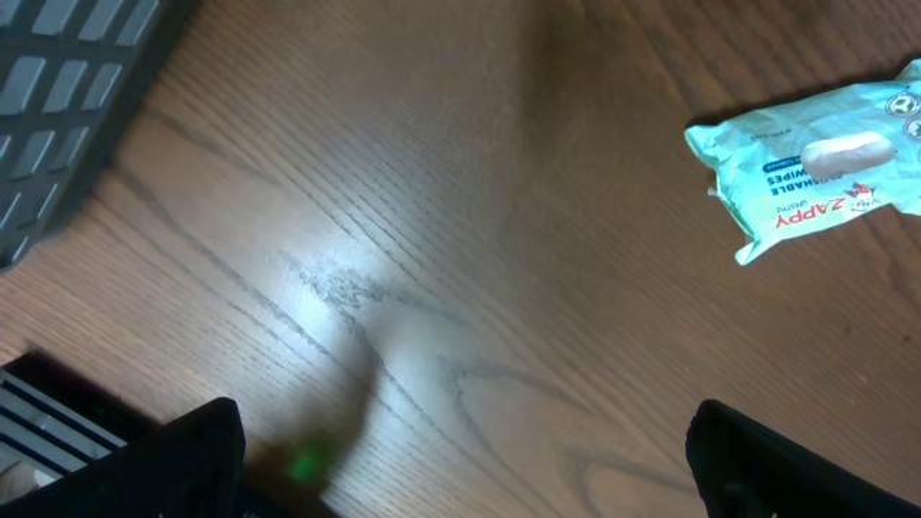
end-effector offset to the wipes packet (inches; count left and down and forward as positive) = -7.1, -0.6, +6.6
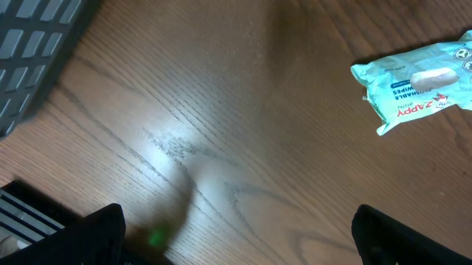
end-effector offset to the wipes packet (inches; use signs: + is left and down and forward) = -6.7, -0.1, +6.2
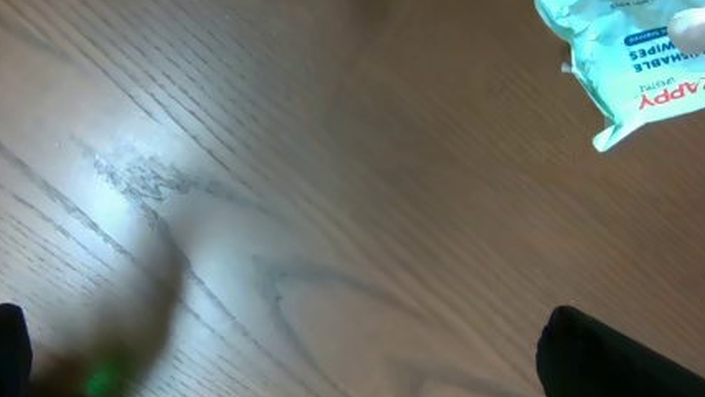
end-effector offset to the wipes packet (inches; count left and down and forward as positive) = -7.1, -0.6, +6.6
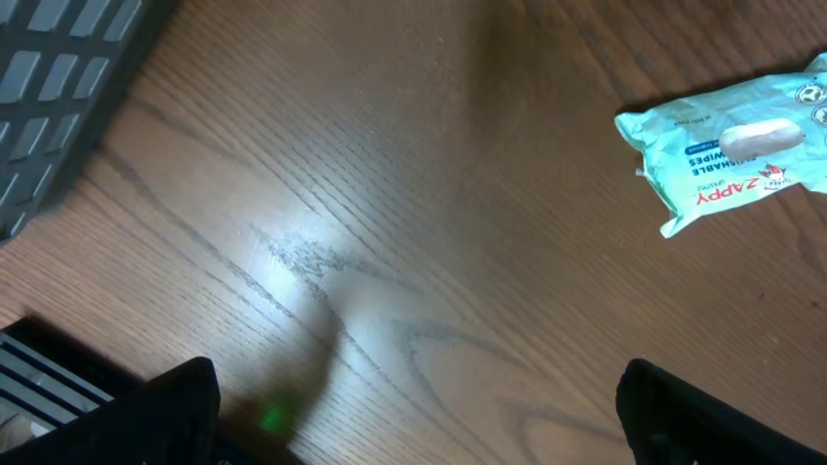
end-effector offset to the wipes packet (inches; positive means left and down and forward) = -7.1, -0.6, +6.6
